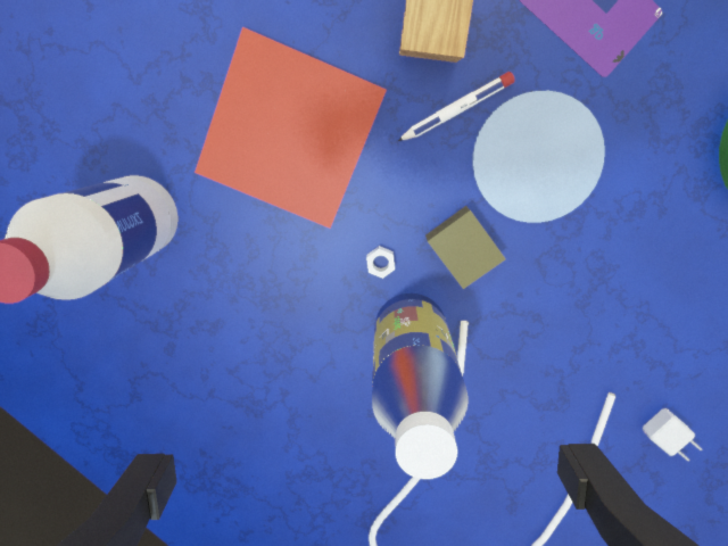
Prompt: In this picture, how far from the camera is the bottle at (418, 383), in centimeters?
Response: ~31.1 centimeters

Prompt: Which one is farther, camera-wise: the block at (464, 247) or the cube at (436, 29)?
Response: the block

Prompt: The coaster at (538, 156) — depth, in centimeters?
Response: ~40.6 centimeters

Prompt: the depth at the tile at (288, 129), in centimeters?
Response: ~40.6 centimeters

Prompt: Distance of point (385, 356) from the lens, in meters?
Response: ~0.348 meters

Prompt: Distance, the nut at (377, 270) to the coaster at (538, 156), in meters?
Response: ~0.140 meters

